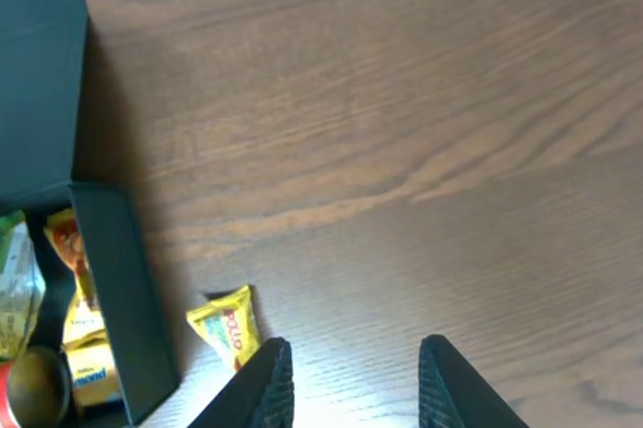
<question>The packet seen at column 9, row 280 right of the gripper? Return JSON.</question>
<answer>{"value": false}</answer>
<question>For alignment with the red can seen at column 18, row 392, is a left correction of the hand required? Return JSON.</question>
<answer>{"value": true}</answer>
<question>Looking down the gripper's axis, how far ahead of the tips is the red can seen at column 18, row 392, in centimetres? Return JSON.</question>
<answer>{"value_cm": 19.6}</answer>
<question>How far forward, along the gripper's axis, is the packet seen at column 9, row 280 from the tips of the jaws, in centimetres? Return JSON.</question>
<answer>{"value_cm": 24.3}</answer>
